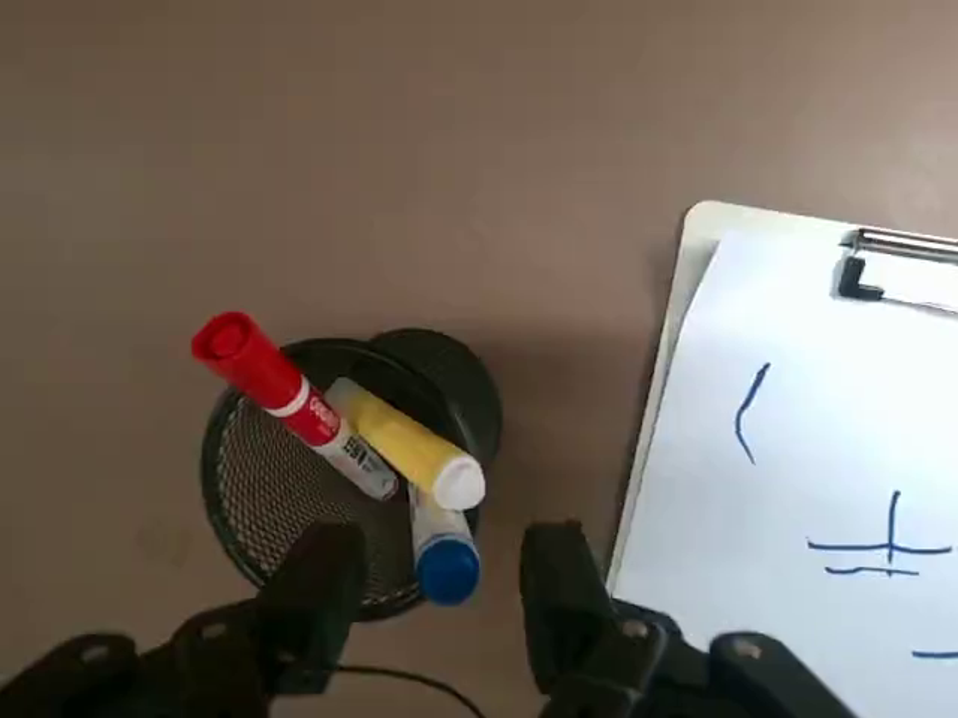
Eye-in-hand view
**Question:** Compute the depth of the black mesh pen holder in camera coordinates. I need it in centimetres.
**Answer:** 20.7 centimetres.

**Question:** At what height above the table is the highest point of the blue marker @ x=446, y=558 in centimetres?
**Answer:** 13.6 centimetres.

